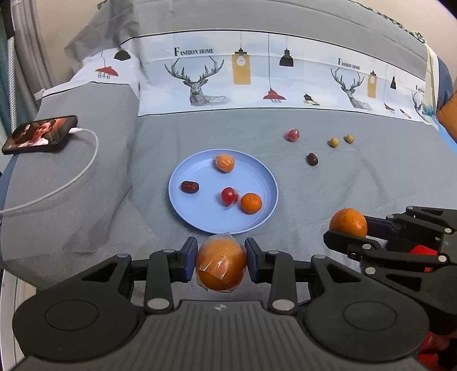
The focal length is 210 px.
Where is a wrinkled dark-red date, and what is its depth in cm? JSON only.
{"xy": [189, 187], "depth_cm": 37.7}
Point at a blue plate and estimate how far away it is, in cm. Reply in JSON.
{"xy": [202, 209], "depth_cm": 36.5}
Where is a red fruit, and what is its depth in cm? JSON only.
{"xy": [229, 196], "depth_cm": 35.8}
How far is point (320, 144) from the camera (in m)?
0.50
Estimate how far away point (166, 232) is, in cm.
33.4
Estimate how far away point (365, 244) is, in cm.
13.0
